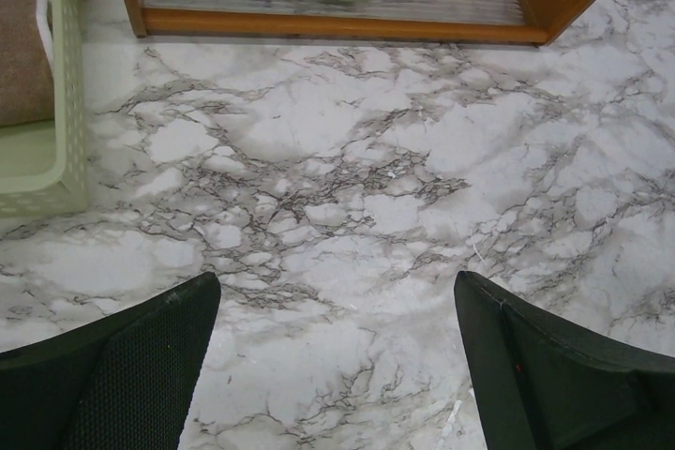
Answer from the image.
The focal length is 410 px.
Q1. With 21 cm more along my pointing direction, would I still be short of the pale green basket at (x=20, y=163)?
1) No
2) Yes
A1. 1)

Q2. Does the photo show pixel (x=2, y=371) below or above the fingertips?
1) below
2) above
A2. 1)

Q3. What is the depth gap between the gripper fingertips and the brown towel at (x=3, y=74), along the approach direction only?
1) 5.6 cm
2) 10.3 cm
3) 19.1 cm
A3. 3)

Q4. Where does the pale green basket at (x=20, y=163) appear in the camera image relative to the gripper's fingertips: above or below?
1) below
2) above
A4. 2)

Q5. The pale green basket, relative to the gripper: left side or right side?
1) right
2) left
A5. 2)

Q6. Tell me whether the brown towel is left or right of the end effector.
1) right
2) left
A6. 2)

